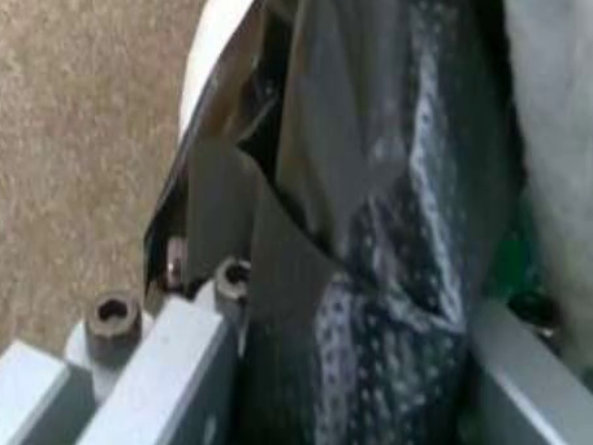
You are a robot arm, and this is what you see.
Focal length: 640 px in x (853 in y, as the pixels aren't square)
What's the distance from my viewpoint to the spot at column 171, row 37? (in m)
0.369 metres

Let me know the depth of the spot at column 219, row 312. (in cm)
9.5 centimetres

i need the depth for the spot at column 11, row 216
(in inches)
12.6 inches

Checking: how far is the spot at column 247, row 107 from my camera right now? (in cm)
10.8 centimetres

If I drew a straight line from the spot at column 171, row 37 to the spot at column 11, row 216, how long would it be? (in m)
0.121 metres

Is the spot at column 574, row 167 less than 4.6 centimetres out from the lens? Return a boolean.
false

